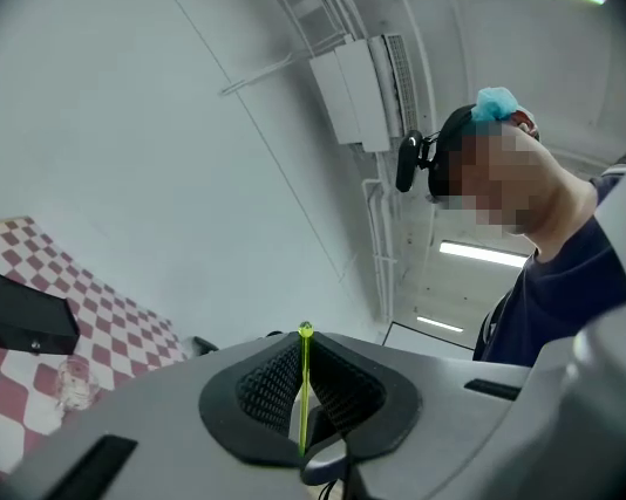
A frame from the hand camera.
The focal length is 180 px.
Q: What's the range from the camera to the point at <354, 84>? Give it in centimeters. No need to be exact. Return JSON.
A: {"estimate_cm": 112}
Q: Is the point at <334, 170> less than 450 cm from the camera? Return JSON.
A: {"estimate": true}
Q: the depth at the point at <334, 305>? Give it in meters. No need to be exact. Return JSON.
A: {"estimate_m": 2.73}
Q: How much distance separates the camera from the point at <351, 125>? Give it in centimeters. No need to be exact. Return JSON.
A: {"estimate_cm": 145}
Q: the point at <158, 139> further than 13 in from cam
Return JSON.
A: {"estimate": true}
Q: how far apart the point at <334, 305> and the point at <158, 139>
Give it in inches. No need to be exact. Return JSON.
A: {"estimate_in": 110}
